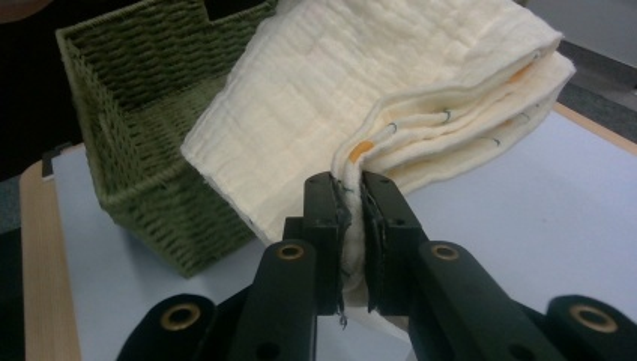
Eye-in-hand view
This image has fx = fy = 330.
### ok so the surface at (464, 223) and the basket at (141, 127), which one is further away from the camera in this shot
the basket at (141, 127)

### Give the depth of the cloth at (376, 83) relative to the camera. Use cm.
15.3 cm

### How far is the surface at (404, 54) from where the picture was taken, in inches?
6.1 in

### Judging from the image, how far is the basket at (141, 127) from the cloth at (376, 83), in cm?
34.1 cm

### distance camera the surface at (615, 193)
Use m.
0.291 m

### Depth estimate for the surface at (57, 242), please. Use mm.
319 mm

